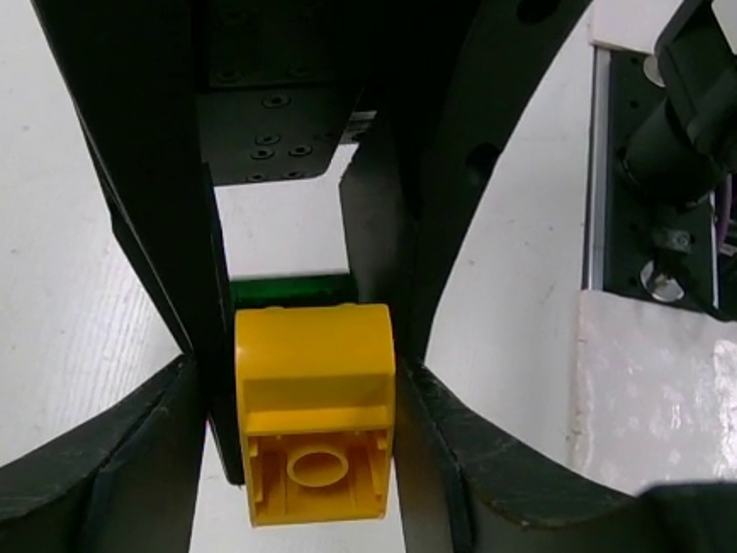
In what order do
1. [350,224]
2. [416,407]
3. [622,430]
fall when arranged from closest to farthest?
1. [416,407]
2. [350,224]
3. [622,430]

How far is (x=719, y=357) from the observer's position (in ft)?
1.43

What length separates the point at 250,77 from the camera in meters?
0.12

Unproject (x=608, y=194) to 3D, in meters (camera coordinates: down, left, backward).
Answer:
(-0.056, -0.164, -0.468)

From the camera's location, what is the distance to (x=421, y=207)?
0.13m

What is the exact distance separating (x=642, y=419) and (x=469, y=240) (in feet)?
0.50

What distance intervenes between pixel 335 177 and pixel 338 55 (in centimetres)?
31.8

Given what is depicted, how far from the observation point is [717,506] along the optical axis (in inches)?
1.34

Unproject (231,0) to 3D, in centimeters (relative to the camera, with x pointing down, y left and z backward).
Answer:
(-4.3, 2.1, -10.4)

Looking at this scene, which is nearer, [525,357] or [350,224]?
[350,224]

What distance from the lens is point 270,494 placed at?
146mm

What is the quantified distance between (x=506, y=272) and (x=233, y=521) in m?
0.23

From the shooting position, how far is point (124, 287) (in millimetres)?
388

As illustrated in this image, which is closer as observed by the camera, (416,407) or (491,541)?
(491,541)

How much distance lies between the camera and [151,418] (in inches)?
4.03

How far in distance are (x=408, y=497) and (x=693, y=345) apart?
376 millimetres

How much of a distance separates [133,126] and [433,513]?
73 mm

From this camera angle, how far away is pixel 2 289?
37.5 cm

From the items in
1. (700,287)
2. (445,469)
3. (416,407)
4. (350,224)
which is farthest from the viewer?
(700,287)

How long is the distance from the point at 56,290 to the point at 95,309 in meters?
0.03

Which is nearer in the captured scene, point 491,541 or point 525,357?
point 491,541

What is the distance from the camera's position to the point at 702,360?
433 millimetres

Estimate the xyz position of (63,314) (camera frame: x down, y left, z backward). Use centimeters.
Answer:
(2.2, 17.8, -37.6)
